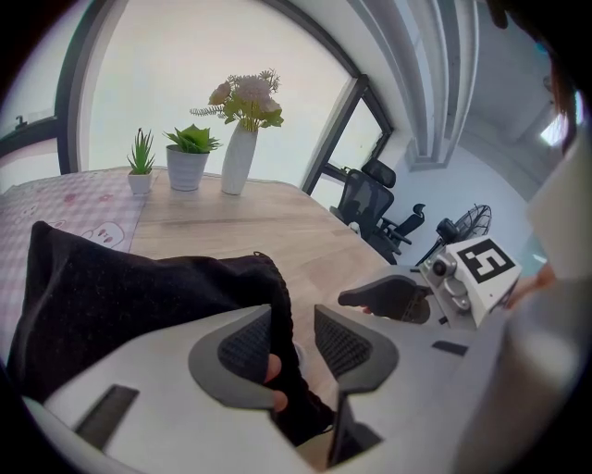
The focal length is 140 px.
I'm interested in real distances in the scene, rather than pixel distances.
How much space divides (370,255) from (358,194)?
2.955 ft

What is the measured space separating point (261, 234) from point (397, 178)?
270.9 centimetres

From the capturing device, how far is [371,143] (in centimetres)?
138.3

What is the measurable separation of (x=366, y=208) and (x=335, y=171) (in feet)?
1.66

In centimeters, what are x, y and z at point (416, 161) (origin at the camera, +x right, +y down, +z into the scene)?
(218.5, -134.3, 186.4)

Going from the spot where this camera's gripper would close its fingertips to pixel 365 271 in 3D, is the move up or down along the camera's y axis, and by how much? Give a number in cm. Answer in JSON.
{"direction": "down", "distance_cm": 4.2}

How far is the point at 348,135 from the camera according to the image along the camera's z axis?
3.729 ft

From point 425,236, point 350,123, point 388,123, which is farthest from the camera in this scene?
point 425,236

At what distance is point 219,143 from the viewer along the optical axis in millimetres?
313

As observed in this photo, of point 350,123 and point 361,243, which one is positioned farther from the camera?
point 350,123

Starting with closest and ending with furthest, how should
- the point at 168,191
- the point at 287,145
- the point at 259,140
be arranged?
the point at 168,191 → the point at 259,140 → the point at 287,145

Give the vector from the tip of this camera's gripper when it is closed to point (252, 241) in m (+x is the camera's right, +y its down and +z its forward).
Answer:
(-0.089, -0.044, 0.151)

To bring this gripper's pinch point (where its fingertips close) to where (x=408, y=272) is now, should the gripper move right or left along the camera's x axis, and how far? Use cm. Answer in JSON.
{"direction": "right", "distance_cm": 13.4}

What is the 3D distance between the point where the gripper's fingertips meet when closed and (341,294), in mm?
68

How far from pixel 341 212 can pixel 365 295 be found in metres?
1.14

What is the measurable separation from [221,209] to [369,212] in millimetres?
1270

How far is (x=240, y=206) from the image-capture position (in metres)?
0.34

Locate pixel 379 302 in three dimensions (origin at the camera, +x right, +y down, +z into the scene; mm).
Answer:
(108, 85, 154)

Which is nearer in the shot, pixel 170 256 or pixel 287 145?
pixel 170 256

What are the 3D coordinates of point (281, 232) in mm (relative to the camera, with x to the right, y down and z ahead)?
(-32, -7, 323)

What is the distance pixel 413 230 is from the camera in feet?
6.07

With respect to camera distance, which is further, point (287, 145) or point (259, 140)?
point (287, 145)

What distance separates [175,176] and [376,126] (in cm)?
192.6

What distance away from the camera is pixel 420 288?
12.3 cm

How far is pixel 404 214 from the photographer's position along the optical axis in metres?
2.16

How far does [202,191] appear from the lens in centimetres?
32.3

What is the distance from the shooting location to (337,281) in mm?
268
